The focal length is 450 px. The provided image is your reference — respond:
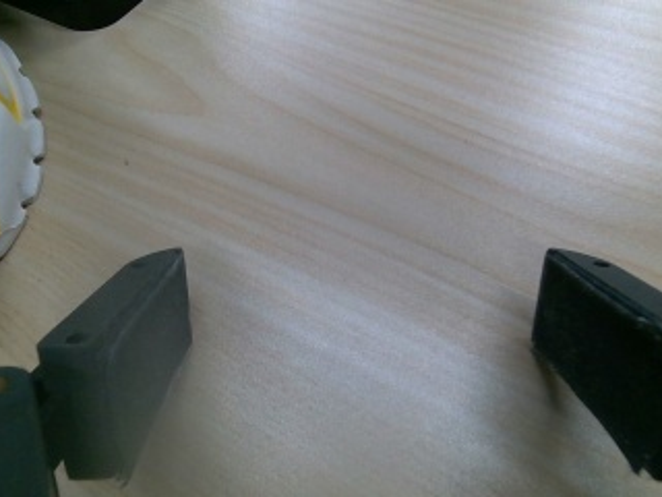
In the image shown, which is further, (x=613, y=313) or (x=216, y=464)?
(x=216, y=464)

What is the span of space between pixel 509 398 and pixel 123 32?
0.17m

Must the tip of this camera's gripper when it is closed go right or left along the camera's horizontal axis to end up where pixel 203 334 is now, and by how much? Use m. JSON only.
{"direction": "left", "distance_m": 0.036}

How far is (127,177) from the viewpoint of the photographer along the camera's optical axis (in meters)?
0.13

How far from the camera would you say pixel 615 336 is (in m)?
0.07

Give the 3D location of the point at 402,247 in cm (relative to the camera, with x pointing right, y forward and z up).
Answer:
(1.8, 11.6, 0.0)

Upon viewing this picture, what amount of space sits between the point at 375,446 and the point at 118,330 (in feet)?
0.19

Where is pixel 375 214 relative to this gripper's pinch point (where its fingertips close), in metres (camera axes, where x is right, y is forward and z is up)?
(0.005, 0.008, 0.015)

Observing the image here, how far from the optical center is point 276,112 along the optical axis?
137 millimetres

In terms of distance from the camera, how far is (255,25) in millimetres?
156

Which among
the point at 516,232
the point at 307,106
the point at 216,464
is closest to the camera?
the point at 216,464

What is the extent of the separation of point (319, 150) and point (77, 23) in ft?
0.33

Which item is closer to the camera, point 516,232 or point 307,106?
point 516,232

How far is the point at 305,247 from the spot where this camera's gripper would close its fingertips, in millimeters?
15

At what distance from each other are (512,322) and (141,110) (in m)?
0.12

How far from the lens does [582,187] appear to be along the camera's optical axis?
125mm

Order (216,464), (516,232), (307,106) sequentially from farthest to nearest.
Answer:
(307,106)
(516,232)
(216,464)

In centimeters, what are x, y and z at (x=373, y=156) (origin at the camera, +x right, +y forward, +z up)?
(1.2, 12.9, 2.6)

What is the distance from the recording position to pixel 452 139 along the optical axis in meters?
0.13

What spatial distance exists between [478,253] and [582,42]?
9.5 cm

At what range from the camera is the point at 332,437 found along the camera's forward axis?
0.09m

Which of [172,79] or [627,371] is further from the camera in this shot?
[172,79]

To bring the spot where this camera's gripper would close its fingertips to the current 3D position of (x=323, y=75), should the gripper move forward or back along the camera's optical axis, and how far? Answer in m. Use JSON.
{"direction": "forward", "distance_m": 0.032}

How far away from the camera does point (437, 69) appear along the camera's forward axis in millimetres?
147

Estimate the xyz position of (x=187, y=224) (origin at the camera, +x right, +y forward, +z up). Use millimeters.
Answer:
(-38, 118, 6)

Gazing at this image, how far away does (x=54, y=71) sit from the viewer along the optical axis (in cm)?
14.5

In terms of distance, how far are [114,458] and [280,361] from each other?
0.04 metres
